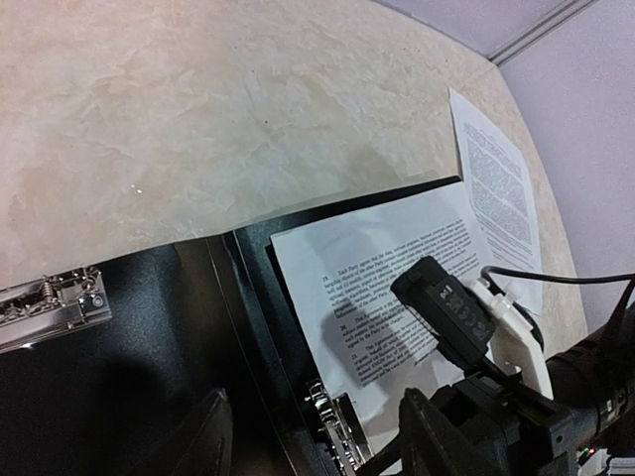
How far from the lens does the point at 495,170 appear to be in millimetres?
432

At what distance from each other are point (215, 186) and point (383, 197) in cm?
13.4

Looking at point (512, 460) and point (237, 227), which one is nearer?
point (512, 460)

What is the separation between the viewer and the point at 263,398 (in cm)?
18.6

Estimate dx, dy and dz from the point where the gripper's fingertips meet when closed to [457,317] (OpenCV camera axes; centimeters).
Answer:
(6.2, -1.6, 4.2)

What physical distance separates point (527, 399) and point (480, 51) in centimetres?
74.9

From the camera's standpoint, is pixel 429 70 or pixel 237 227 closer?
pixel 237 227

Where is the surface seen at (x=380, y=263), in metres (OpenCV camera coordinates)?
(0.049, 0.023, 0.250)

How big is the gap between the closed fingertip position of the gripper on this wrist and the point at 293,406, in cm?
11.6

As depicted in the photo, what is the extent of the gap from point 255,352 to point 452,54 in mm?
567

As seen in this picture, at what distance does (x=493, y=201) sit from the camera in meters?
0.40

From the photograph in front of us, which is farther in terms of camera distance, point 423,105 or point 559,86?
point 559,86

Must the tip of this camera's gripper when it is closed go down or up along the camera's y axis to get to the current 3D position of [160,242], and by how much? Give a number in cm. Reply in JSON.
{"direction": "up", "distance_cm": 4.7}

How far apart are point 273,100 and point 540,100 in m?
0.66

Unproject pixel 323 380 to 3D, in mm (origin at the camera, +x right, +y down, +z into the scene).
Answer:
(6, 95, 204)

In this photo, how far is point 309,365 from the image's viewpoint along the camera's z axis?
8.13 inches

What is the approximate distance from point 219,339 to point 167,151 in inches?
4.96

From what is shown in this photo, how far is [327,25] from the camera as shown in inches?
13.36

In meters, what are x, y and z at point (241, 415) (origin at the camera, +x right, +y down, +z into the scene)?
(-0.043, 0.108, 0.176)

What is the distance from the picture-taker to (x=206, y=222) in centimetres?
20.7

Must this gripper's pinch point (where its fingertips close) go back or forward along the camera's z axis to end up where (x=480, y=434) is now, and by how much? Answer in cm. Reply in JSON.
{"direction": "forward", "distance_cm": 2.4}

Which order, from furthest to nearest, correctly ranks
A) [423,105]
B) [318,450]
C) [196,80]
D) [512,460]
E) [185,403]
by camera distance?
[423,105], [196,80], [318,450], [185,403], [512,460]

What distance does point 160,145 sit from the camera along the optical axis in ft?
0.67

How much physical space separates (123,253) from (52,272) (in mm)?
46

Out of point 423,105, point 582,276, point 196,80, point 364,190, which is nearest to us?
point 196,80

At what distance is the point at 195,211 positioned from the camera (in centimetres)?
20.5

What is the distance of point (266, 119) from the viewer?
0.25 m
